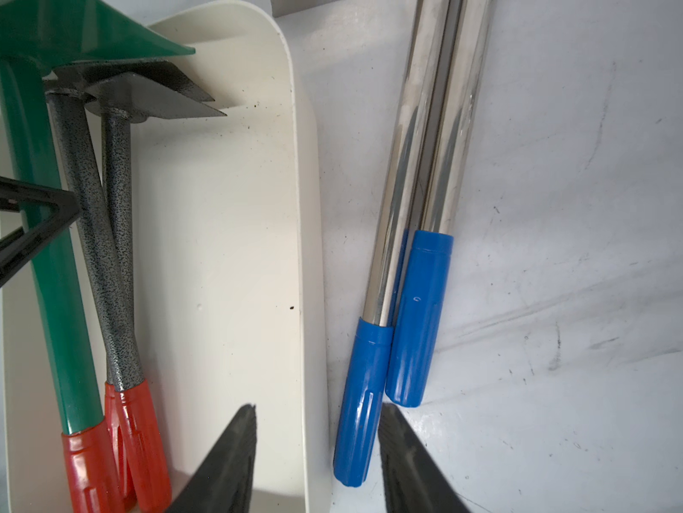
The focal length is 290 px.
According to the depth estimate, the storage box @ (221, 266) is 24.4 cm from the camera.
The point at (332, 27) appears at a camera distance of 23.2 cm.
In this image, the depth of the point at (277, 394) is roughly 23.3 cm.
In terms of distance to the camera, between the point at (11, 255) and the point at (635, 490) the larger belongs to the point at (635, 490).
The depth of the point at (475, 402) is 21.0 cm.
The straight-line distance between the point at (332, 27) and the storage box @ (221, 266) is 20.6 cm.
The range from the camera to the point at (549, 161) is 20.3 cm.
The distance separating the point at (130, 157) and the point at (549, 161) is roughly 33.6 cm.
